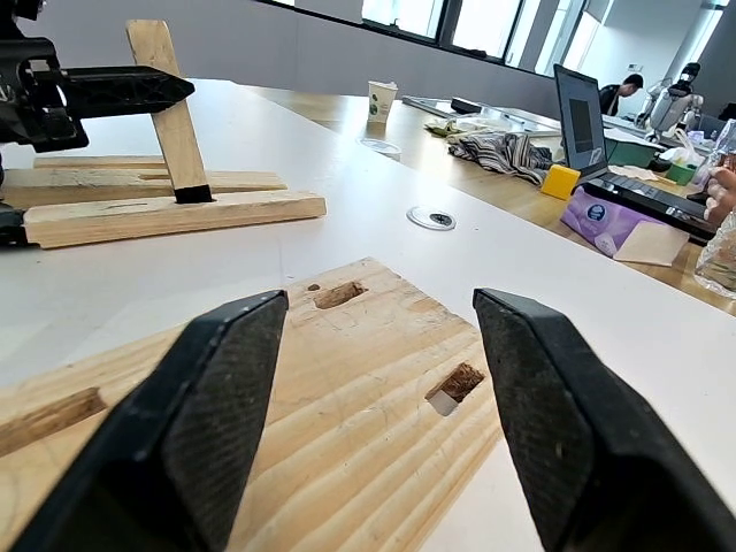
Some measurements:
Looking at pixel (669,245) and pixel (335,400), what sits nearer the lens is pixel (335,400).
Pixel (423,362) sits 0.18 m from the camera.
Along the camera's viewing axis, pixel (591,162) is 0.81 m out.
